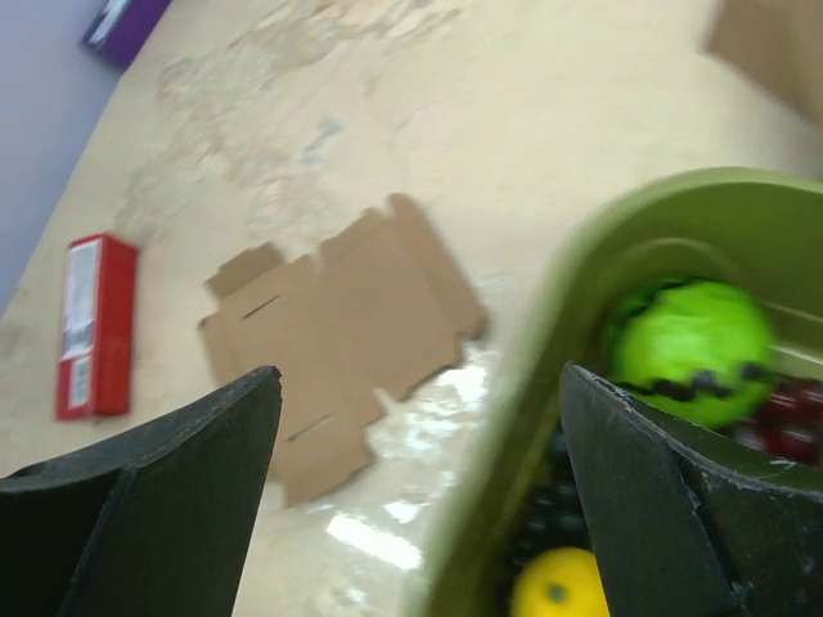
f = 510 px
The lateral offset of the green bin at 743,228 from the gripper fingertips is 5.8 inches to the right.
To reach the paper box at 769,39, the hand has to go right.
